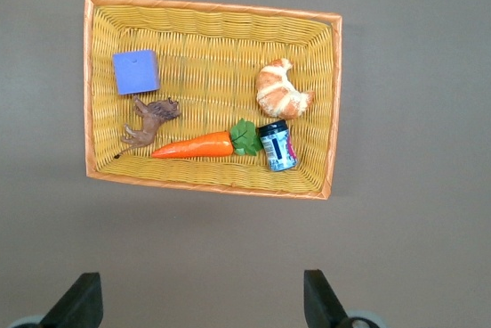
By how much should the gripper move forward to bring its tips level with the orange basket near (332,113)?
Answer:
380 mm
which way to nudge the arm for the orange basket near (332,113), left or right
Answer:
Right
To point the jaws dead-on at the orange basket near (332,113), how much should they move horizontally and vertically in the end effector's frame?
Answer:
Right 178 mm; up 73 mm
